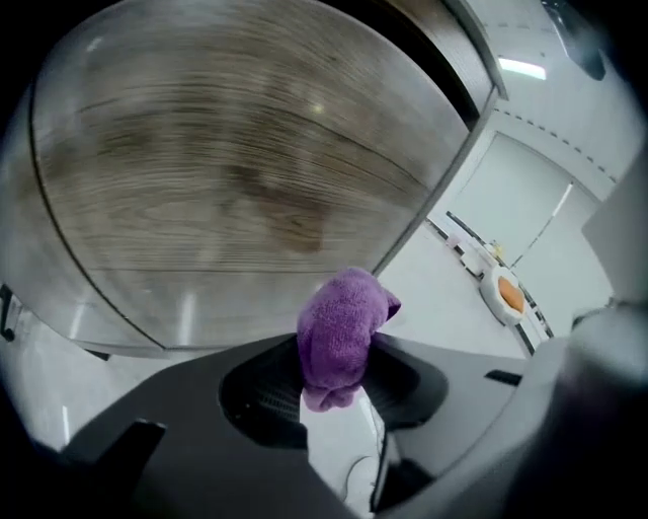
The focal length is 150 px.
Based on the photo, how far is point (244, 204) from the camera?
0.299ft

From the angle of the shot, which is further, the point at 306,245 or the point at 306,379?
the point at 306,245

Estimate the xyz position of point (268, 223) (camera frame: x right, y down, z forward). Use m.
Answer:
(-0.044, -0.027, 0.109)

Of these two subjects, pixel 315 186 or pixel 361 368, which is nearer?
pixel 361 368

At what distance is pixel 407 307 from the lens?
2.834 feet

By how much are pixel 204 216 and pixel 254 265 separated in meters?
0.061

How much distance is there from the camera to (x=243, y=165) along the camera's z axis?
0.074 meters

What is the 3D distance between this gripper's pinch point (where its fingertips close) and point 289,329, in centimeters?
21.0

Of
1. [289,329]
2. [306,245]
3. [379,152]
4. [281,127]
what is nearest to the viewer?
[281,127]

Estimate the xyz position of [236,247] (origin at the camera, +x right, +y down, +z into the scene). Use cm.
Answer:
(-7.3, -0.9, 11.3)

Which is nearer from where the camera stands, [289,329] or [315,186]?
[315,186]

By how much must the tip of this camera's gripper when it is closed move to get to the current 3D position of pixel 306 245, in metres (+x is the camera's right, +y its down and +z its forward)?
(-0.027, -0.066, 0.029)

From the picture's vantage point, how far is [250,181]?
0.083m

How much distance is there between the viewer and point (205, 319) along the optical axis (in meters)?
0.168

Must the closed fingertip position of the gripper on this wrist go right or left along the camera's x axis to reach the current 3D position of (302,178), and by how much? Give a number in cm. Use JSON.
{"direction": "left", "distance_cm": 2.4}

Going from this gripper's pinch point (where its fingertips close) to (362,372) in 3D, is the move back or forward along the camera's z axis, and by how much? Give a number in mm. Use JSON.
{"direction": "back", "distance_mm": 35}

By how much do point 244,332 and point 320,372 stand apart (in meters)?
0.221

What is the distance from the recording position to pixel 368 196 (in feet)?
0.394

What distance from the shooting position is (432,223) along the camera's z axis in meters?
3.004

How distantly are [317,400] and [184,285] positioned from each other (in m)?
0.155

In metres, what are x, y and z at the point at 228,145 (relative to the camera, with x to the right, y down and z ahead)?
(-0.054, -0.062, 0.063)

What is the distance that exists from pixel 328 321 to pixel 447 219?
3.824m

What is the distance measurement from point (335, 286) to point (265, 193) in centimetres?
7.4

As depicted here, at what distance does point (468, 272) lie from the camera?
6.289ft

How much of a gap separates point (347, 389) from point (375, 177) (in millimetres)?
154

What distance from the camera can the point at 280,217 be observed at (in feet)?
0.357

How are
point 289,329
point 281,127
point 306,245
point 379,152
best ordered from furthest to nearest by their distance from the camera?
point 289,329 → point 306,245 → point 379,152 → point 281,127
